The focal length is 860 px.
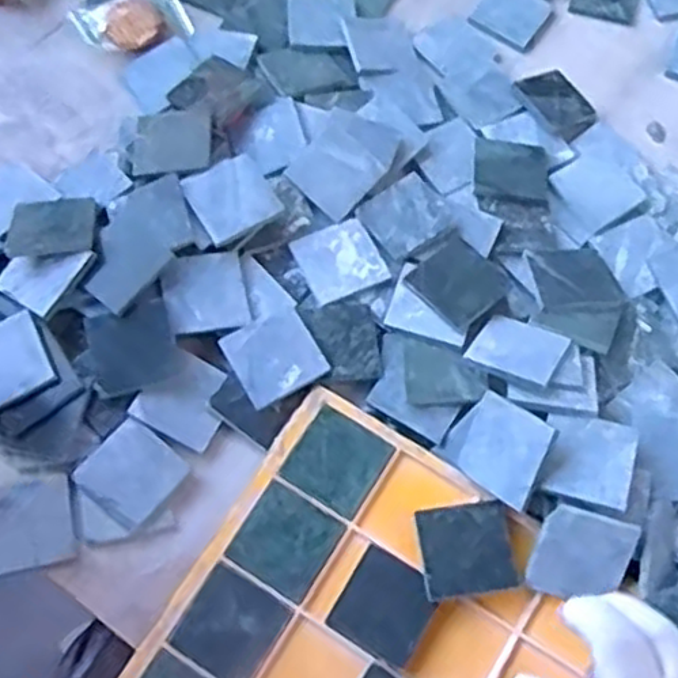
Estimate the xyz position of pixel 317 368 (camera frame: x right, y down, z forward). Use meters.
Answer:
(-0.013, 0.018, 0.516)

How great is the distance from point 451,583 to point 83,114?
41.4cm

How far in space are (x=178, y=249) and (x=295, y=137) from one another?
0.394 ft

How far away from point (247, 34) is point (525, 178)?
239 mm

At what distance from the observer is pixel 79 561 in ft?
1.610

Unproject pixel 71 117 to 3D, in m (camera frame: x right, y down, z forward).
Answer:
(-0.193, -0.160, 0.622)

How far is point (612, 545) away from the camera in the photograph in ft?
1.503

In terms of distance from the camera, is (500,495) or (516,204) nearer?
(500,495)

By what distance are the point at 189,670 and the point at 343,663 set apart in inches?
3.20

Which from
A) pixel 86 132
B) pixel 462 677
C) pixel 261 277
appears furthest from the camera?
pixel 86 132

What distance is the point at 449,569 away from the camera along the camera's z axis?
0.463 m

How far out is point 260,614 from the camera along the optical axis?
0.470 meters

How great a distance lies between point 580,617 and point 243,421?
22.6 cm

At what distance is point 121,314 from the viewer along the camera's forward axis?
1.733 feet

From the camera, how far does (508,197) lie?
580mm

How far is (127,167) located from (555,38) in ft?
1.117

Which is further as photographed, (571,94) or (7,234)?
(571,94)

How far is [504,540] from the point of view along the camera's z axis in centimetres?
47.0

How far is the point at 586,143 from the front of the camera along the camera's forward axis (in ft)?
2.007

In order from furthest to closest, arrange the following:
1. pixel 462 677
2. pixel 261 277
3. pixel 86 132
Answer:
pixel 86 132 > pixel 261 277 > pixel 462 677

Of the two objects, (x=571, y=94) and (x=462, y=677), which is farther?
(x=571, y=94)

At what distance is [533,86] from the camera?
2.074 ft

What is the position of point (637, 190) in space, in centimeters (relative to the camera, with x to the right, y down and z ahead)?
(20.7, -10.2, 59.4)
